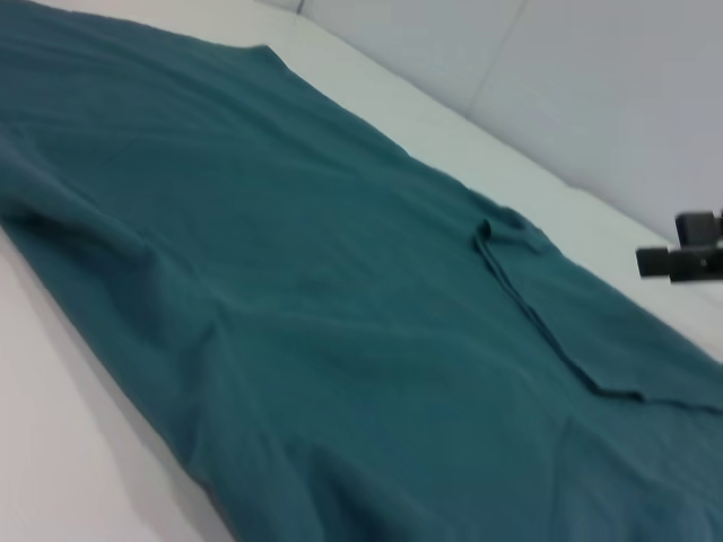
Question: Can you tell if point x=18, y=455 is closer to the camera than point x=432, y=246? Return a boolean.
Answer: True

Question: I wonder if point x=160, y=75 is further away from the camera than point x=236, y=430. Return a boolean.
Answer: True

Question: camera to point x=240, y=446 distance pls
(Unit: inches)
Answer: Approximately 9.6 in.

